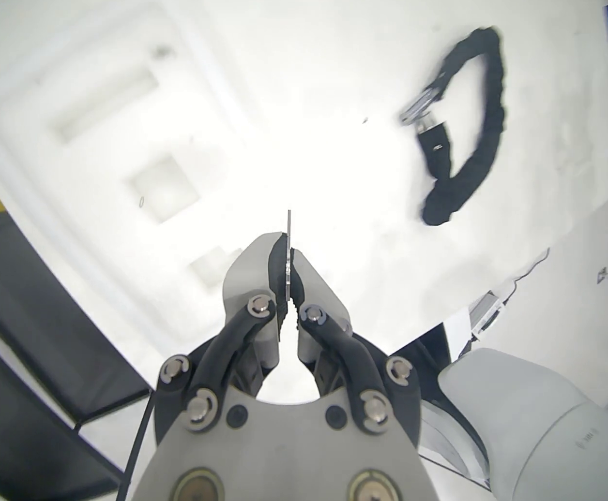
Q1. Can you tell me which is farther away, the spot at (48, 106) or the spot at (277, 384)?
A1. spot at (277, 384)

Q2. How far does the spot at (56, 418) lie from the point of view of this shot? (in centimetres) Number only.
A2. 44.2

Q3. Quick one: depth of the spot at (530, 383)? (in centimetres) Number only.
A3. 37.0

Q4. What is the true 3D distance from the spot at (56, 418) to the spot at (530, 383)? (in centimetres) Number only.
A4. 97.1

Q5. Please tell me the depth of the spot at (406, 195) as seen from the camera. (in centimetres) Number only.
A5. 31.9

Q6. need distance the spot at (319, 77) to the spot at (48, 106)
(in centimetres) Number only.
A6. 26.4

